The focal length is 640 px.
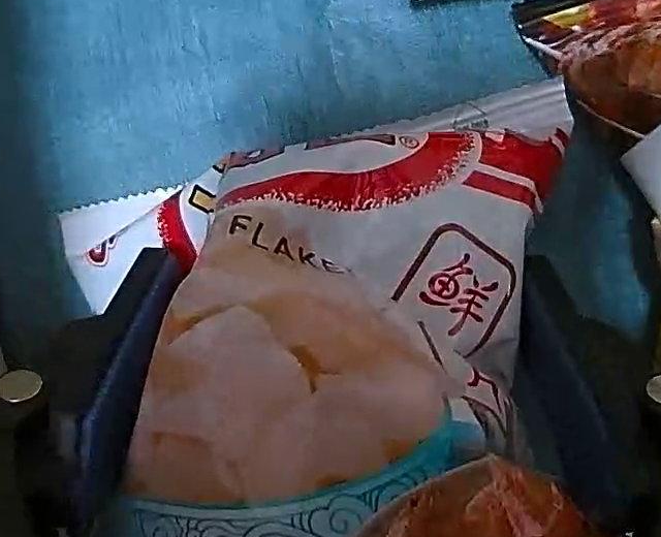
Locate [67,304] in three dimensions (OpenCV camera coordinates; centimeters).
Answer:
(-6.4, 1.1, 14.8)

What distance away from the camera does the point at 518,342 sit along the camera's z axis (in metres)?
0.105

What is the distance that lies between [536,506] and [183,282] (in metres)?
0.062

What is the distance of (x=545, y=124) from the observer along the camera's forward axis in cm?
11.9

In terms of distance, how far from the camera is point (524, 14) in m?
0.134

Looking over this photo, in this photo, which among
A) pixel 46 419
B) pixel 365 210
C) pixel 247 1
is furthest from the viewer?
pixel 247 1

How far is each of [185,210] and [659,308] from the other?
0.358 ft

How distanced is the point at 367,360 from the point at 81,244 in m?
0.089

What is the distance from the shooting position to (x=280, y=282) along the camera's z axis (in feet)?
0.312

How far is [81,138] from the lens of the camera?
5.61 inches

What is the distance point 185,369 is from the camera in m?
0.089

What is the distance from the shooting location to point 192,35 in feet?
0.457

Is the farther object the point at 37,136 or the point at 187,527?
the point at 37,136

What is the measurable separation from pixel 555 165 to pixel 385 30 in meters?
0.052

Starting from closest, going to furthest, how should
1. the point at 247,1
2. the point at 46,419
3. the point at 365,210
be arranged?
the point at 46,419
the point at 365,210
the point at 247,1

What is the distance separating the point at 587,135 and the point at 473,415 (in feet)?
0.262

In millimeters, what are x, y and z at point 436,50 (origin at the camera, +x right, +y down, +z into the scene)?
(25, -50, 139)

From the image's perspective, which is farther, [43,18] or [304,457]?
[43,18]

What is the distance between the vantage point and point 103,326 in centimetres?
9.1

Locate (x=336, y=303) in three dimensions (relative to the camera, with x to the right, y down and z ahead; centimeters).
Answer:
(0.1, 0.5, 9.3)

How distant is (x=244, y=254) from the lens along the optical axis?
0.100 meters

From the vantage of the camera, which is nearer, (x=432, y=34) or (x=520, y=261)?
(x=520, y=261)

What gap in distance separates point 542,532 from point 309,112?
0.338 feet
